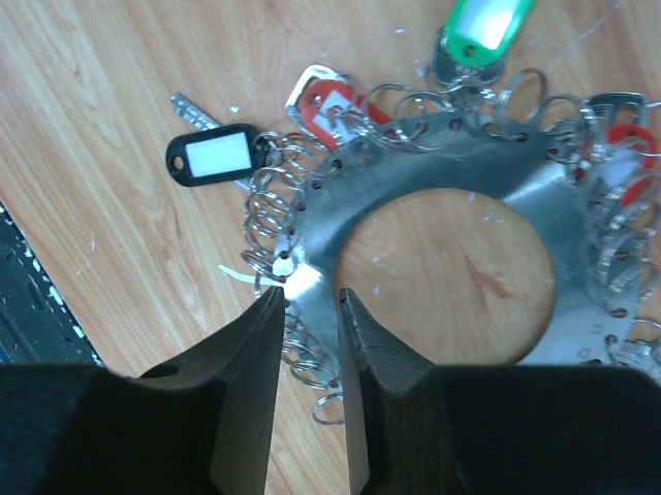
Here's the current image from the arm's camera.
### If a push sent the green tag near (482, 26) sliding toward the red tag near (326, 93), which direction would it head from the camera's viewpoint, right or left?
left

### Would pulling the green tag near (482, 26) to the right bring it closer to the centre of the photo?
no

